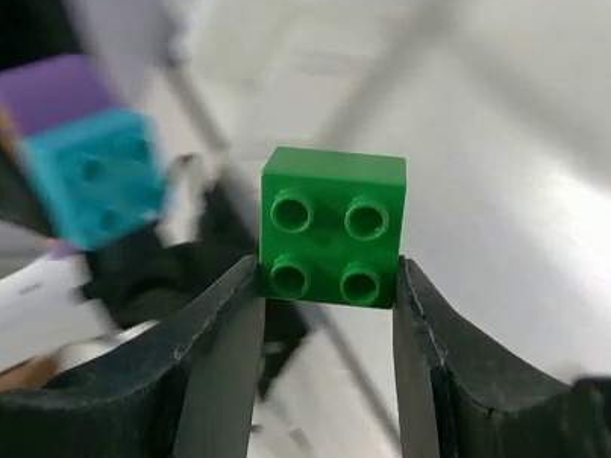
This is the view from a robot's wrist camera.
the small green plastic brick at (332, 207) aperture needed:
3.1 cm
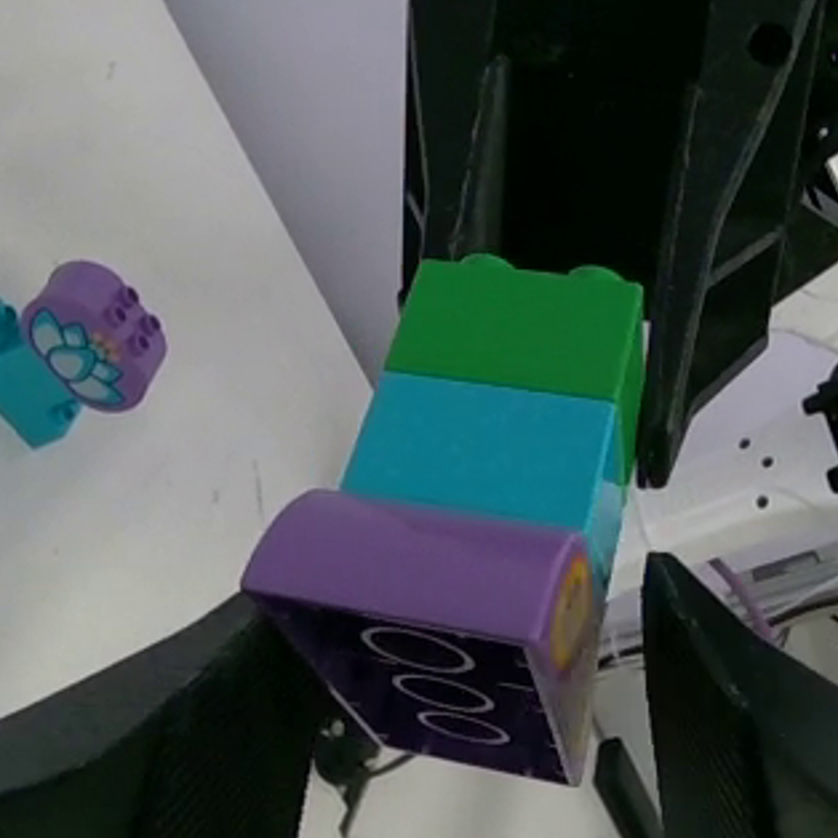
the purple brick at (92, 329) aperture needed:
5.9 cm
